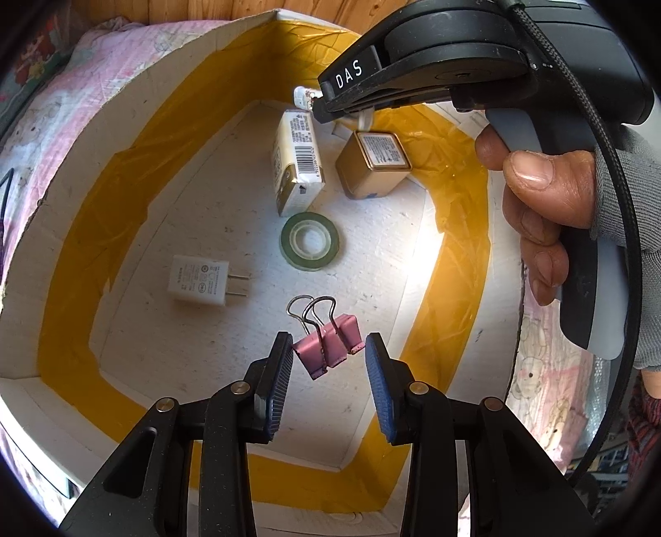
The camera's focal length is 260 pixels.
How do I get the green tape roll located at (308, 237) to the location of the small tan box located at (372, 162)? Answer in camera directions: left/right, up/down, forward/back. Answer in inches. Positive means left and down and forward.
-2.0, -2.3, -0.7
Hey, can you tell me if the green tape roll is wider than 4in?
No
